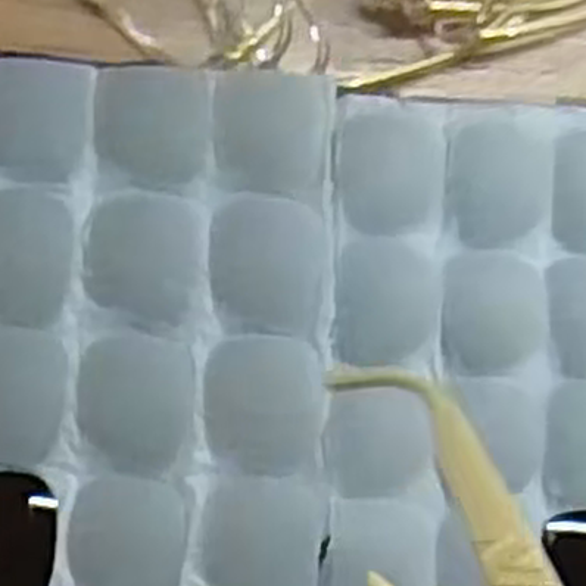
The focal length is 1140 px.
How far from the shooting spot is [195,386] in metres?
0.477

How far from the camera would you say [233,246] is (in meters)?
0.493

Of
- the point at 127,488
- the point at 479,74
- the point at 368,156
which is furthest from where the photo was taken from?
the point at 479,74

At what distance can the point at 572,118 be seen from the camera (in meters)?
0.546

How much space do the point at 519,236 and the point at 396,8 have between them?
14.0 centimetres

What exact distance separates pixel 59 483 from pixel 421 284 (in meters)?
0.180

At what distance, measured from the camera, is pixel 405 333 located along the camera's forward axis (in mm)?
507

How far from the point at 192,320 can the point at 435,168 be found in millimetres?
132

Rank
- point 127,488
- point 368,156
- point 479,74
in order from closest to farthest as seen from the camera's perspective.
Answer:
1. point 127,488
2. point 368,156
3. point 479,74

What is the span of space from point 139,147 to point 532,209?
17.9 cm

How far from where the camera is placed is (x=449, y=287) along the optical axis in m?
0.516

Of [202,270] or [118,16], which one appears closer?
[202,270]

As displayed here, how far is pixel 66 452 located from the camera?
460mm

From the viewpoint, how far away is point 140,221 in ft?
1.603

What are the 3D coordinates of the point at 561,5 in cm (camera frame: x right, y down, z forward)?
(13.4, -14.3, 61.7)

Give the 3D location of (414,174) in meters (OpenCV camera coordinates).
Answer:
(0.053, -0.051, 0.524)

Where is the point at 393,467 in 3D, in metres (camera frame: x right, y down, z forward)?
(0.043, 0.075, 0.494)

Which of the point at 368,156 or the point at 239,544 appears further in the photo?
the point at 368,156

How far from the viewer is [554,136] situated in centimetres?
54.3

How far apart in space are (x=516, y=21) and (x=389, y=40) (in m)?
0.062

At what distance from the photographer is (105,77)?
49.8 centimetres

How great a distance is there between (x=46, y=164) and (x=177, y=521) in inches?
6.30

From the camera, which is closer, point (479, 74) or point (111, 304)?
point (111, 304)
